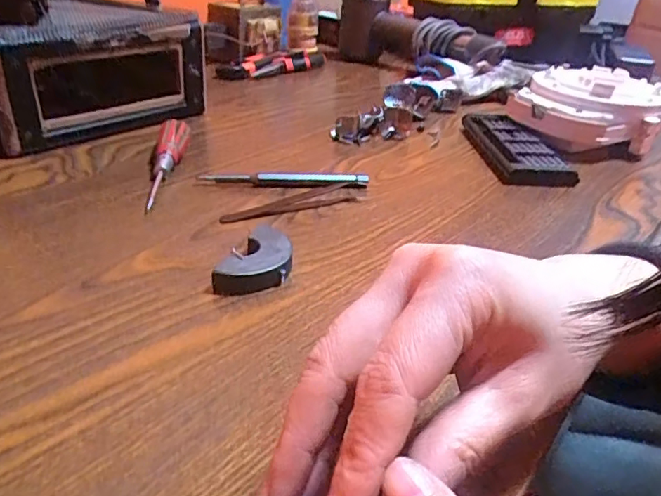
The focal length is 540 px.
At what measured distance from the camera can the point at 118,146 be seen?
1.620 ft

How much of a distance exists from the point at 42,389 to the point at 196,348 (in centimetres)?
6.9

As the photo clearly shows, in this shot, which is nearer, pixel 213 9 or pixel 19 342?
pixel 19 342

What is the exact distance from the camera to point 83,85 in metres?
0.485

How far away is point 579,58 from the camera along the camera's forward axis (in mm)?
927

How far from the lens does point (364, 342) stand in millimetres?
161

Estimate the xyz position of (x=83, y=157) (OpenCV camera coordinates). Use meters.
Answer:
(-0.213, -0.078, 0.465)

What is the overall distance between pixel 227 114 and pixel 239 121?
0.024 meters

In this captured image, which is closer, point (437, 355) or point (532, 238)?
point (437, 355)

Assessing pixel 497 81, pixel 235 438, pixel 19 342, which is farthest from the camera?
pixel 497 81

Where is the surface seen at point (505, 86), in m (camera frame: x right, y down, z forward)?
(0.225, -0.209, 0.696)

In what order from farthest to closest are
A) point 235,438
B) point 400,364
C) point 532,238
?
1. point 532,238
2. point 235,438
3. point 400,364

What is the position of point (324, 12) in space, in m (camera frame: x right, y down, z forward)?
(-0.011, -0.395, 0.907)

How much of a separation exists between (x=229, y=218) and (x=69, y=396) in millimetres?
182

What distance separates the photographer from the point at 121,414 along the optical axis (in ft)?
0.759

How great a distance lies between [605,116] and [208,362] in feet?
1.495

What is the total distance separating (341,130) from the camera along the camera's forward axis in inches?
21.23

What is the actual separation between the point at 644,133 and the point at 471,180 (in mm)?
199

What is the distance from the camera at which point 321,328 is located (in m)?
0.287

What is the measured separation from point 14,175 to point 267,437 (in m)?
0.322

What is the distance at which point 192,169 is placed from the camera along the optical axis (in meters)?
0.460

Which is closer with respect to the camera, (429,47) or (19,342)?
(19,342)

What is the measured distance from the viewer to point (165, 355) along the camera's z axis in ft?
0.865
